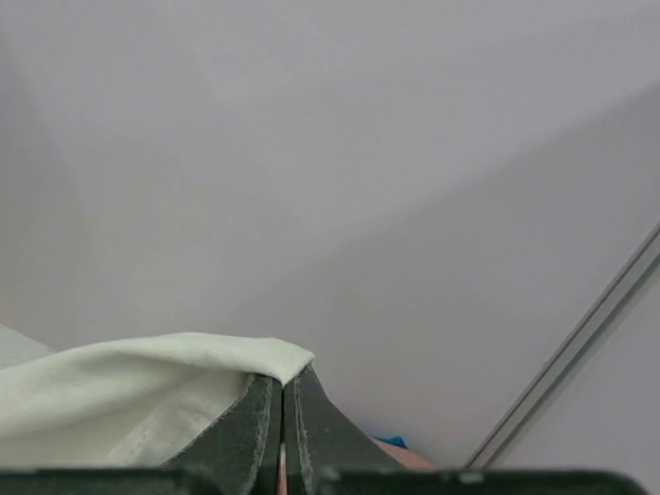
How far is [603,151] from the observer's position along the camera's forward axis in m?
0.673

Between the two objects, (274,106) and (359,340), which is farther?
(359,340)

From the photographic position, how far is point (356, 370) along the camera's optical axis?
84.2 cm

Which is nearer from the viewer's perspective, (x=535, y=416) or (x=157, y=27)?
(x=157, y=27)

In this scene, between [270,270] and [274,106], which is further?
[270,270]

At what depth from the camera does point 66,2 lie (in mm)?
704

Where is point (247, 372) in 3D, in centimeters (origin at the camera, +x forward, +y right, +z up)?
(13.3, -2.0, -3.0)

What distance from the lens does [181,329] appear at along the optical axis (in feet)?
2.837

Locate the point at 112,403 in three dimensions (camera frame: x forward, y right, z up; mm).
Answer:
(144, -58, -42)

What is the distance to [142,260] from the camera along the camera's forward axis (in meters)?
0.828

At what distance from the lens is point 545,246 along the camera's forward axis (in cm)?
72.5

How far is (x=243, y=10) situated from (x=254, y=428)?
2.201 ft

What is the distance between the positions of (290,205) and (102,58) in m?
0.310

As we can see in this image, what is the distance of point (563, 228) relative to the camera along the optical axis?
0.713m

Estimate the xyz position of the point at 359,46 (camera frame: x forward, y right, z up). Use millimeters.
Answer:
(672, 33, 233)

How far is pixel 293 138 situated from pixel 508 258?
317mm

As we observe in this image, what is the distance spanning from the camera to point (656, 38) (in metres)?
0.624

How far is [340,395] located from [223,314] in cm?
22.1

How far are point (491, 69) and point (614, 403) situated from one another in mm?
463

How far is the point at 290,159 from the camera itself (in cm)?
73.5

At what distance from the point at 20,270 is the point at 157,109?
14.72 inches

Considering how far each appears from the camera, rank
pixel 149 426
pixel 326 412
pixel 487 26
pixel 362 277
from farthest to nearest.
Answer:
pixel 362 277 > pixel 487 26 > pixel 149 426 > pixel 326 412

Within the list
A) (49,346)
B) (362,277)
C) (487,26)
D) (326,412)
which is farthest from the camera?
(49,346)
